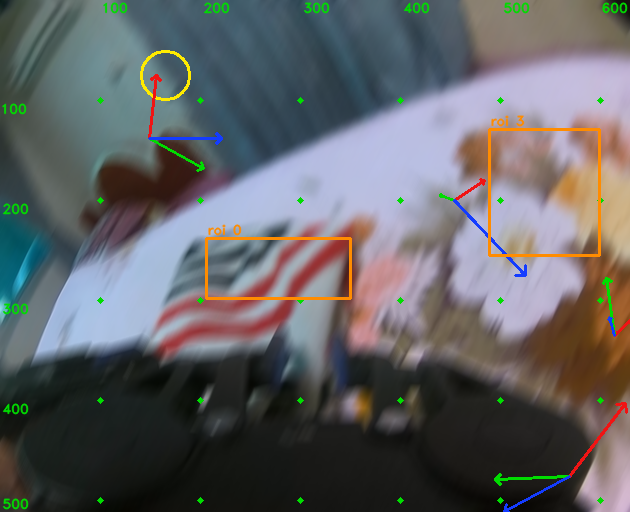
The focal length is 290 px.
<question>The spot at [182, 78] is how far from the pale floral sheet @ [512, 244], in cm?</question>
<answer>166 centimeters</answer>
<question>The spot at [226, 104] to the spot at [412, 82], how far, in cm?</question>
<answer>95 centimeters</answer>
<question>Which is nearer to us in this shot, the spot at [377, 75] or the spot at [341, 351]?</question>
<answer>The spot at [341, 351]</answer>
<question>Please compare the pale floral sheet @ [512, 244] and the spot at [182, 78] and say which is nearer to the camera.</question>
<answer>The pale floral sheet @ [512, 244]</answer>
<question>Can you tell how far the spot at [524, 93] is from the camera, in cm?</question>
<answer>31 centimeters</answer>
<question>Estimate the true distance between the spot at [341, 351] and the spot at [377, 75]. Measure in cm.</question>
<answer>143 centimeters</answer>
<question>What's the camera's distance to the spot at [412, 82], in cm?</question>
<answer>112 centimeters</answer>
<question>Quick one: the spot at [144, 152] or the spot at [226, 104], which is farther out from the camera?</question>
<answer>The spot at [144, 152]</answer>
